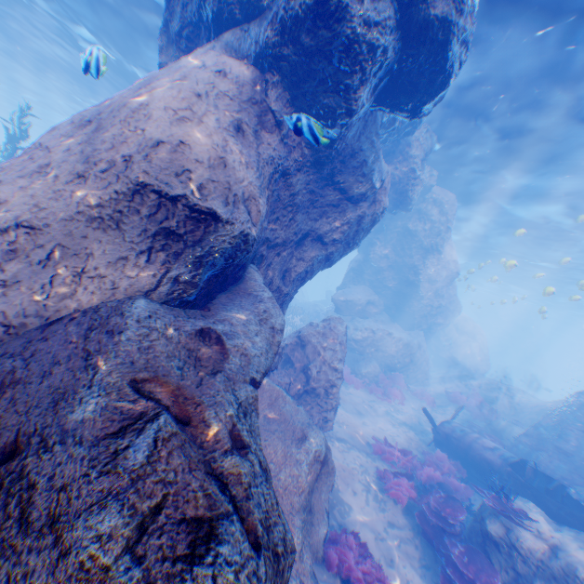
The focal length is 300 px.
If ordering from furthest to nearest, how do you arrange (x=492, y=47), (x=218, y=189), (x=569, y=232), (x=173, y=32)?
(x=569, y=232) → (x=492, y=47) → (x=173, y=32) → (x=218, y=189)

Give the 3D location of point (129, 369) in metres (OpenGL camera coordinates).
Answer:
(-1.54, -0.73, -2.82)

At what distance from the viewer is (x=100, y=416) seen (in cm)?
228

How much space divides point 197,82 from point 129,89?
1.33 meters

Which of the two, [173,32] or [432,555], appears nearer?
[173,32]

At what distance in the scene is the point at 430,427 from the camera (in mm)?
13844

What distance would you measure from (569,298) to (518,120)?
461 inches

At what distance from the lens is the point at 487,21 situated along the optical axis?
8.07 m

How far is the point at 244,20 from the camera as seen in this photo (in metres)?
5.84

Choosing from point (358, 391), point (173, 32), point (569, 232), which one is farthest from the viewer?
point (569, 232)

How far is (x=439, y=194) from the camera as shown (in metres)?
18.2

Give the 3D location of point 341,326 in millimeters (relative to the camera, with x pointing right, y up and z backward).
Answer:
(1859, -1299, -11108)

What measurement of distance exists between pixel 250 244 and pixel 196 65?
12.4ft

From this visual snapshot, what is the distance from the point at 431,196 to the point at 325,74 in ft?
48.5

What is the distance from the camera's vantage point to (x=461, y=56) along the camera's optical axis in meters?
5.91

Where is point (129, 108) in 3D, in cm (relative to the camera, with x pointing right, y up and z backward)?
(-257, 291, -471)

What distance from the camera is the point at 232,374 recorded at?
393 centimetres

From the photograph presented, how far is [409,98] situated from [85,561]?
815 centimetres

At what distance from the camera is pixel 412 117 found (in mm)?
6992

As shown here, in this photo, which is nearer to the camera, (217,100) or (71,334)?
(71,334)

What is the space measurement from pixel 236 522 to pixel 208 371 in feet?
6.16

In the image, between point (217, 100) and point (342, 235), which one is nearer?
point (217, 100)

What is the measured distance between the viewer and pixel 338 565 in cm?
613
